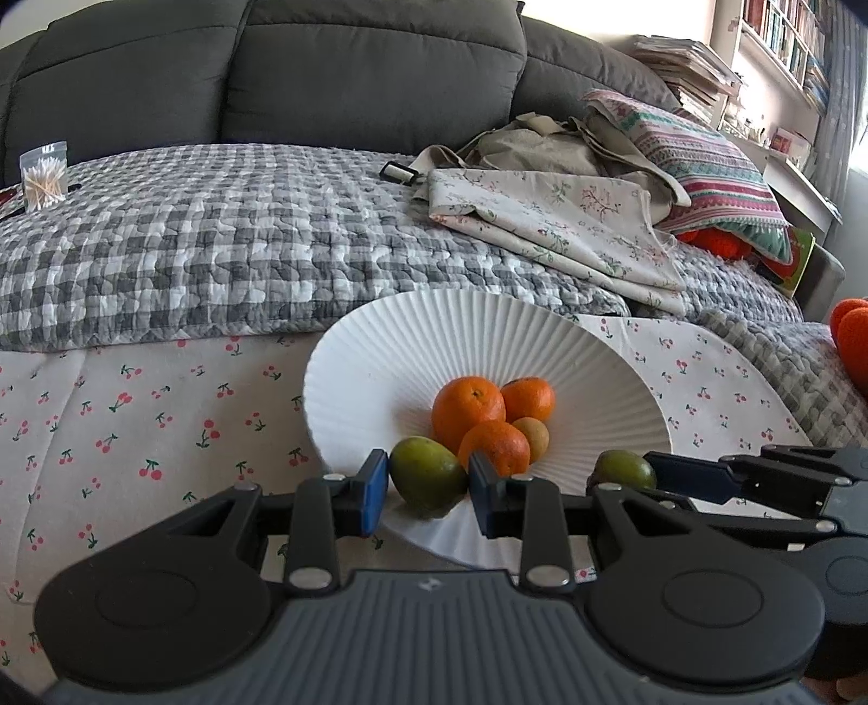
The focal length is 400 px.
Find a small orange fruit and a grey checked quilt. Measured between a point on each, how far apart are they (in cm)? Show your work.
Small orange fruit: pixel (502, 441), depth ~ 18.5 cm
Grey checked quilt: pixel (203, 241), depth ~ 26.7 cm
Difference in the image plane ~ 24.6 cm
Depth difference = 26.7 - 18.5 = 8.2 cm
Straight-line distance = sqrt(difference in the image plane**2 + depth difference**2) = sqrt(24.6**2 + 8.2**2) = 25.9 cm
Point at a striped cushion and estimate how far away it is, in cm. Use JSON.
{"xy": [731, 197], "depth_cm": 46.2}
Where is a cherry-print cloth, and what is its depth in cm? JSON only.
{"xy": [113, 439], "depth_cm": 18.4}
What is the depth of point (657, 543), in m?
0.064
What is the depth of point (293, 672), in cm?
4.0
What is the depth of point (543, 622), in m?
0.050
